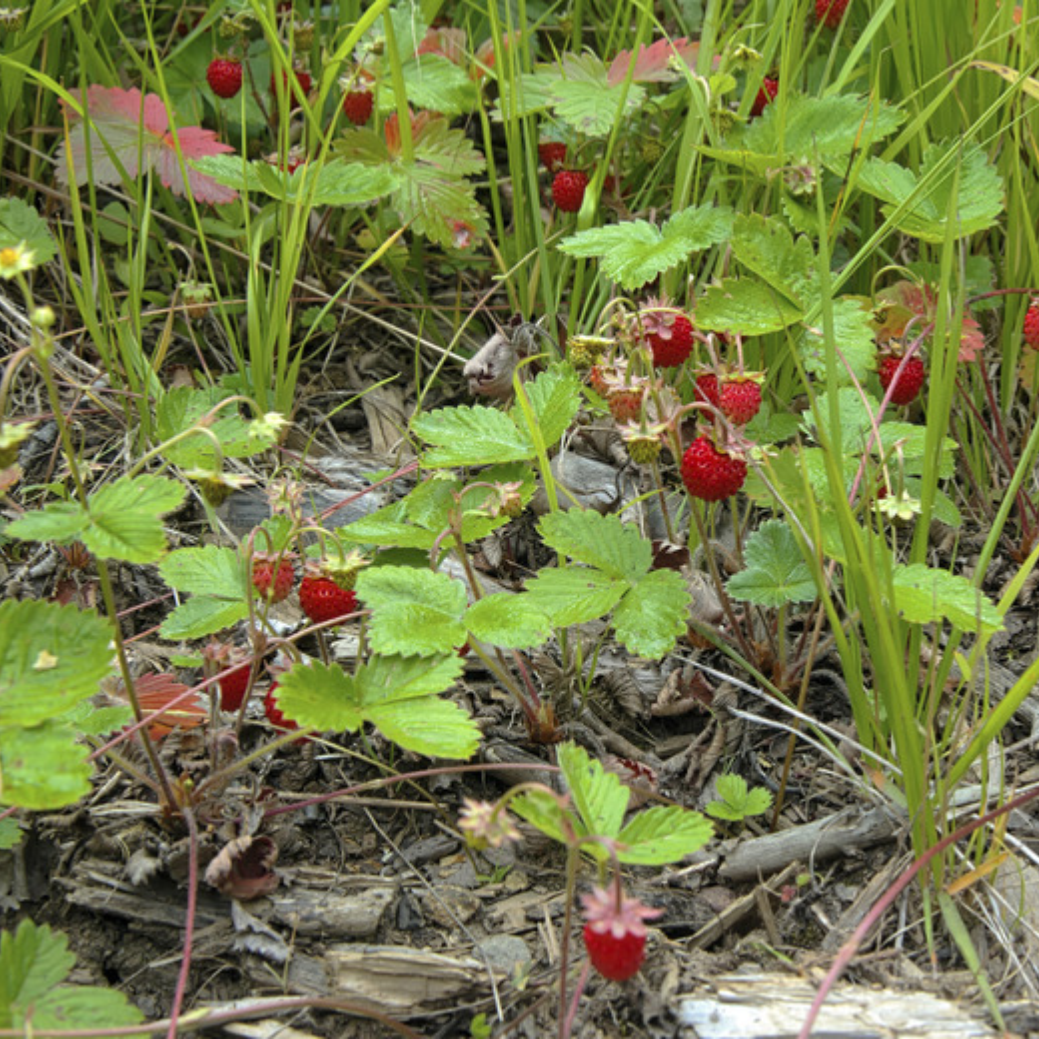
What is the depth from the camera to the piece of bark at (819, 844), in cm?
78.0
